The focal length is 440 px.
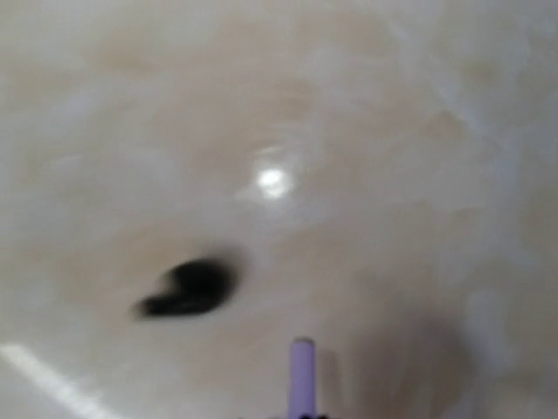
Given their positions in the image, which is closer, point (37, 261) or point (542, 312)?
point (542, 312)

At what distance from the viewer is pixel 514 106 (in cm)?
12.7

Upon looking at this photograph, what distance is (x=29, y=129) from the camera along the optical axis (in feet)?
0.491

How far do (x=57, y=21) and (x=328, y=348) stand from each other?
15.3 cm

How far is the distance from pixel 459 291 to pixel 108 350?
11.1cm

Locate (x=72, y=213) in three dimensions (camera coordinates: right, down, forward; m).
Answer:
(-0.068, 0.001, 0.143)

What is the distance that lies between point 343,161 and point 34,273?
0.363 ft

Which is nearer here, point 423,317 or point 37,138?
point 423,317

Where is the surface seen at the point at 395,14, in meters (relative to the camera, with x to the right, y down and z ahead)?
(0.039, -0.064, 0.135)

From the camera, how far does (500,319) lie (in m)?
0.120

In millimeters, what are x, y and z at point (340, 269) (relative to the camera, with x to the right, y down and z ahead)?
(19, 17, 129)

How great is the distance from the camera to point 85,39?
0.150 m

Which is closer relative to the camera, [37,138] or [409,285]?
[409,285]

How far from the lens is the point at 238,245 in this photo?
0.134 meters

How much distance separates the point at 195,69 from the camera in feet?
0.467

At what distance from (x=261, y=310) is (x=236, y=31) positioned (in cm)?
9.0

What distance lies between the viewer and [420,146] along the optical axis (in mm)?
129

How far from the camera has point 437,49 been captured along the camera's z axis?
13.2 centimetres

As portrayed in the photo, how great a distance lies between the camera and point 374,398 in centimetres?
12.3

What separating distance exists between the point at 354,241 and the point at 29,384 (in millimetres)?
121
